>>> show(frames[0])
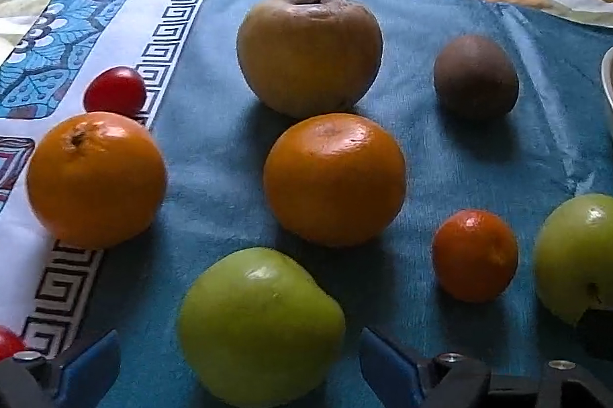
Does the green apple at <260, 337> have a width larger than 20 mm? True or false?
true
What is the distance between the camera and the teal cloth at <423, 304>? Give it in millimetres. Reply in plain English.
188 mm.
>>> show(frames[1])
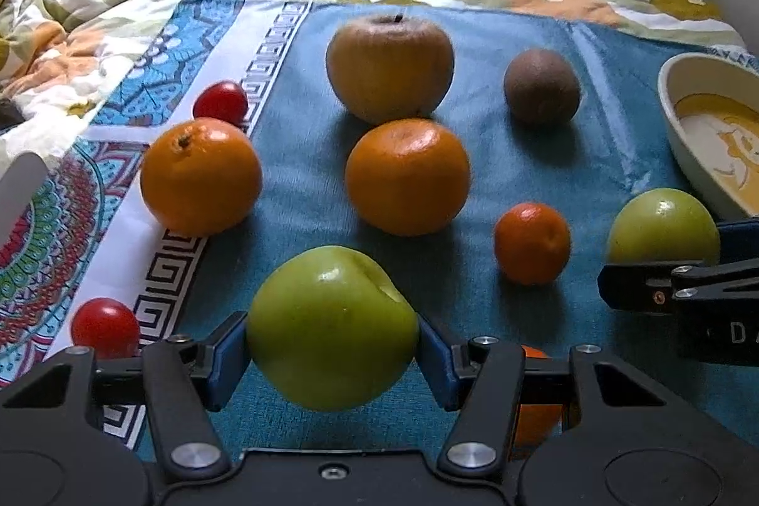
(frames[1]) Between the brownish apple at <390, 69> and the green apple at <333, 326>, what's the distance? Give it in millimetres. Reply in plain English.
Roughly 156 mm in a straight line.
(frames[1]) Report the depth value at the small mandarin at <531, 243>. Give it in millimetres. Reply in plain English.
The small mandarin at <531, 243> sits about 181 mm away.
